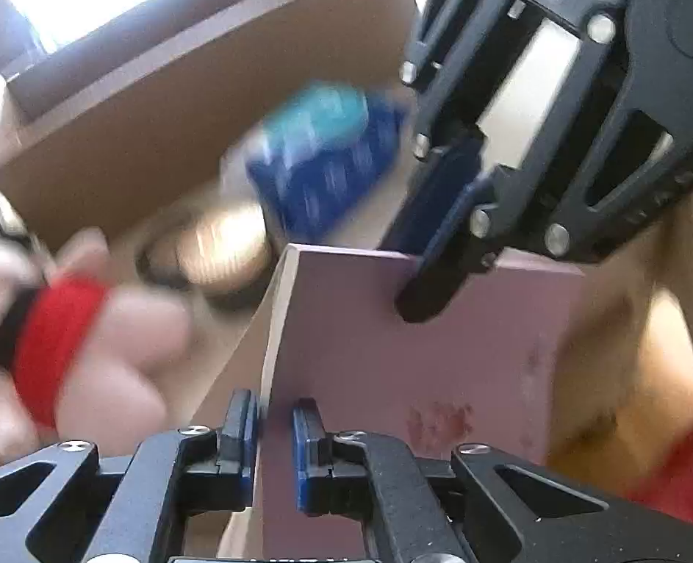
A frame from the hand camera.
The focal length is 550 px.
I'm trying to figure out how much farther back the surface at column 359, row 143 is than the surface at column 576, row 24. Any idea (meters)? About 0.20m.
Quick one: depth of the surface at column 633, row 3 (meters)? About 0.10m.
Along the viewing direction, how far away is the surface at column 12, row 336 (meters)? About 0.23m.
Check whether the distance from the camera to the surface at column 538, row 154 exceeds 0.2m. No.
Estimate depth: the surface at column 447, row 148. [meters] About 0.16m.
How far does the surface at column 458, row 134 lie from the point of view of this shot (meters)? About 0.16m.
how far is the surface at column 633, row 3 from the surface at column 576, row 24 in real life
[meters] About 0.02m.
